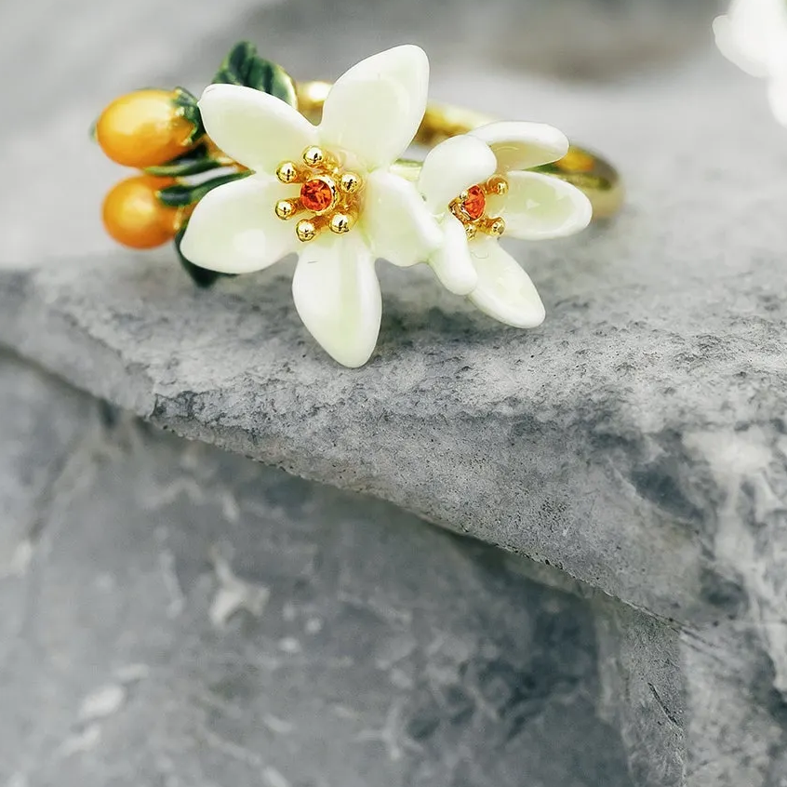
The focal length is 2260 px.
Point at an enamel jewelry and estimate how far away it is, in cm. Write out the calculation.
Location: (346, 187)
Edge pixels: (105, 152), (609, 214)
Span in pixels = √((609 − 105)² + (214 − 152)²) = 508 px
True span ≈ 2.5 cm
Depth = focal length × true span ÷ span in pixels = 2260 × 2.5 ÷ 508 = 11.1 cm
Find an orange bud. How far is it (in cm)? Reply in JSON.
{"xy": [143, 129], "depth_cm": 11.6}
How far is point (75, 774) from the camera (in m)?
0.120
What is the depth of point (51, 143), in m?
0.149
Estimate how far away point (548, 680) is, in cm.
11.6
